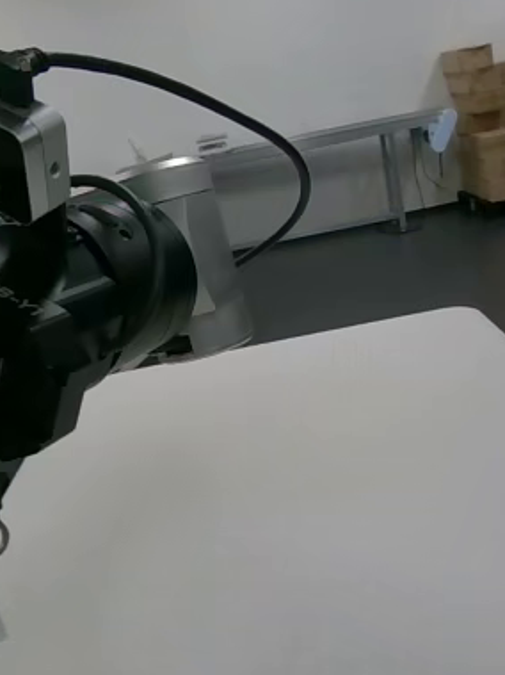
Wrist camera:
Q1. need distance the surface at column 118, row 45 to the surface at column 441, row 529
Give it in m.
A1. 4.96 m

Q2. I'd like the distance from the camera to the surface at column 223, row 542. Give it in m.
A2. 0.70 m

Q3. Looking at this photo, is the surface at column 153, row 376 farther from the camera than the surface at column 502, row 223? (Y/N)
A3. N

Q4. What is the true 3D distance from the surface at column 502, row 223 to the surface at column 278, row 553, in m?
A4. 4.46 m

